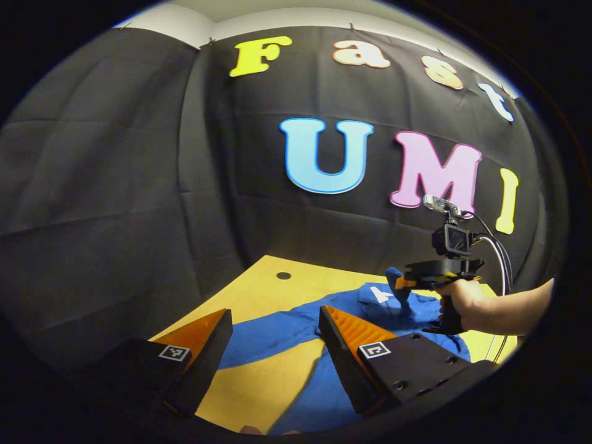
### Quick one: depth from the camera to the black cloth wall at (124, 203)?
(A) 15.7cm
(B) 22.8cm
B

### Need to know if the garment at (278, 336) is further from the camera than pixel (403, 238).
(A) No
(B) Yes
A

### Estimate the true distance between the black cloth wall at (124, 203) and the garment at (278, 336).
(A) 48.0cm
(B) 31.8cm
B

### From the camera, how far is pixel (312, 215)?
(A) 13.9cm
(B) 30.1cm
B

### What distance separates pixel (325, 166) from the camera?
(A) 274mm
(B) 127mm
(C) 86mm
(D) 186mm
A

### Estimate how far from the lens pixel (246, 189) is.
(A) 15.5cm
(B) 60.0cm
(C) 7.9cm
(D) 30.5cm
D

